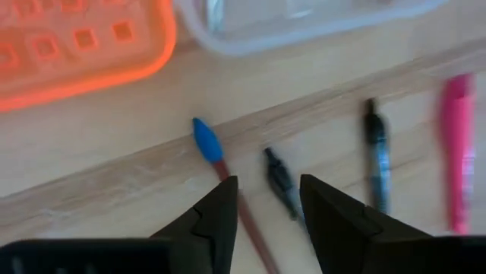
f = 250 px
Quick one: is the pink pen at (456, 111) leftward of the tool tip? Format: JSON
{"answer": false}

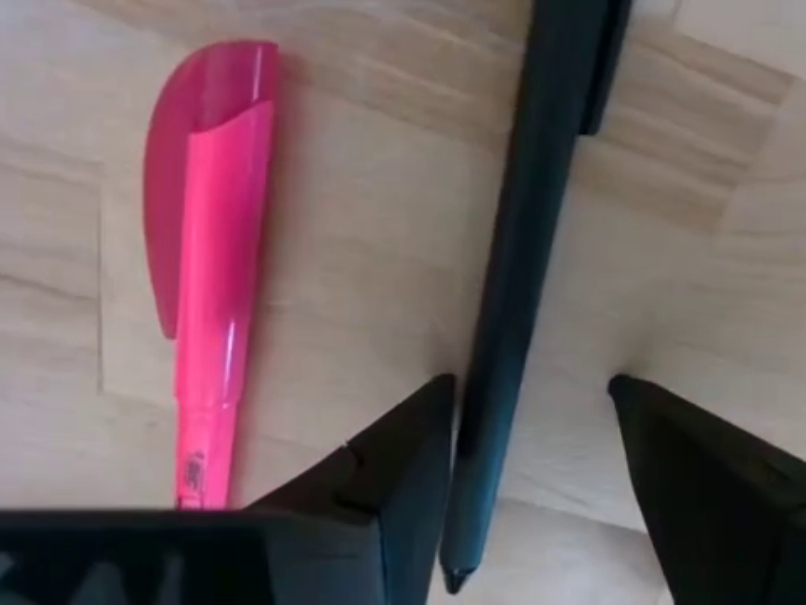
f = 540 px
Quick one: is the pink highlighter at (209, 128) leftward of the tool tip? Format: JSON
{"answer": true}

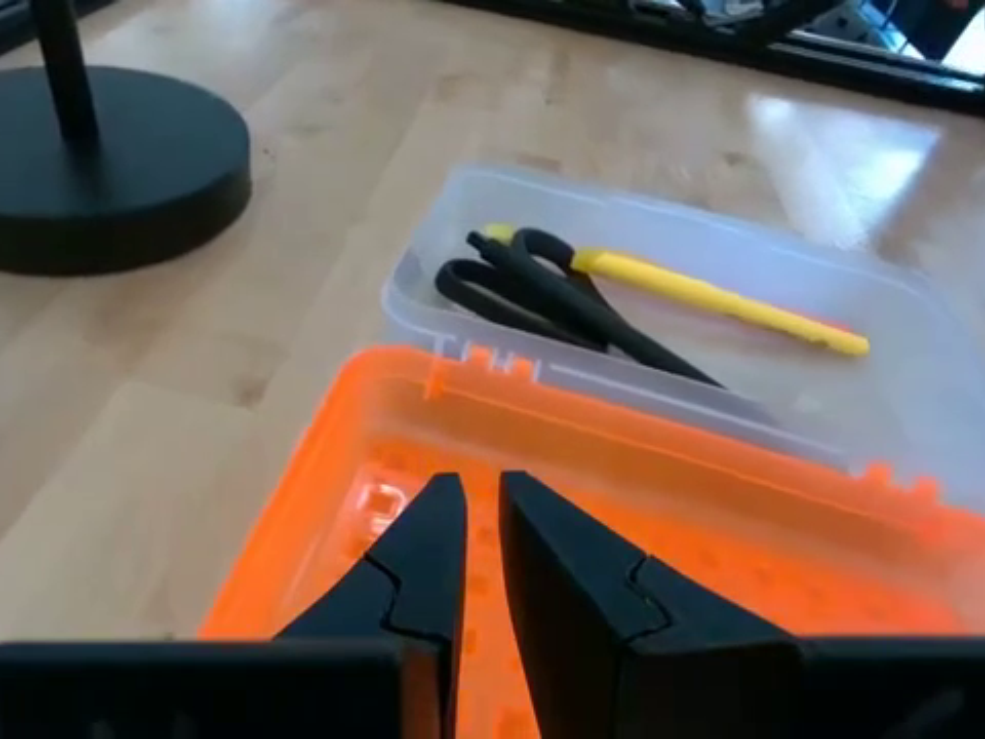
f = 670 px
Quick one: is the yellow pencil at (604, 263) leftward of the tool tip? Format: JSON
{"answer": false}

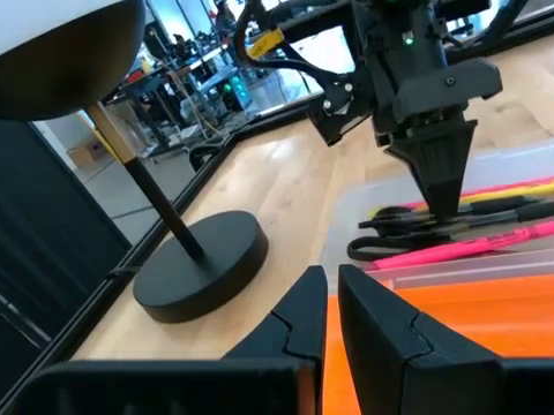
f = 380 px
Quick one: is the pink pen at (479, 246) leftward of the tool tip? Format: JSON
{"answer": false}

